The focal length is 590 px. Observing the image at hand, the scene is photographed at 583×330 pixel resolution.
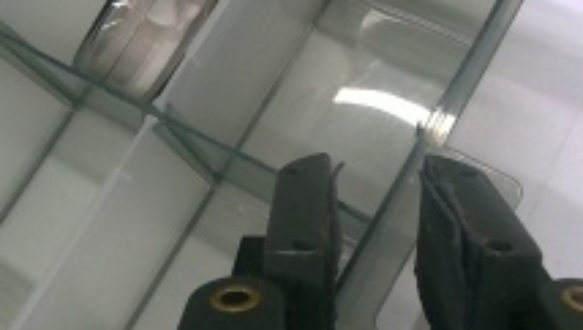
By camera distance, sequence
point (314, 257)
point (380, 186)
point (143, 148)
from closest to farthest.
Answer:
1. point (314, 257)
2. point (143, 148)
3. point (380, 186)

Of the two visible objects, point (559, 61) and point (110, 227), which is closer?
point (110, 227)

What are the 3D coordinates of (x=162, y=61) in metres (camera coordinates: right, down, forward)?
(-0.027, -0.022, 0.129)

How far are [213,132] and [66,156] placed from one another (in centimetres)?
4.9

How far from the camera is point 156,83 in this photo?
12.9 centimetres

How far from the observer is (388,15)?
0.160 m

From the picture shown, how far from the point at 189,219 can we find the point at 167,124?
3.9 centimetres

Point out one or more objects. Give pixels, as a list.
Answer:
- box wall (461, 72)

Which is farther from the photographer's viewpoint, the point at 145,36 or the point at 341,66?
the point at 341,66

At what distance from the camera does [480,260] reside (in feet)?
0.231

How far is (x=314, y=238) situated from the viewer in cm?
7.7

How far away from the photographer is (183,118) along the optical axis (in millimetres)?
125

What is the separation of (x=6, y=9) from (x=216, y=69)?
0.050 metres

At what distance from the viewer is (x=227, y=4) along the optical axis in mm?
121

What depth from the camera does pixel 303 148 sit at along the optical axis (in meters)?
0.153

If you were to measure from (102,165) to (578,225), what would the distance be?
0.122 meters

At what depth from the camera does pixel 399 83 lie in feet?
0.502

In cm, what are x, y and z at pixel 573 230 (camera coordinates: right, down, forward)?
(6.6, 1.5, 13.4)
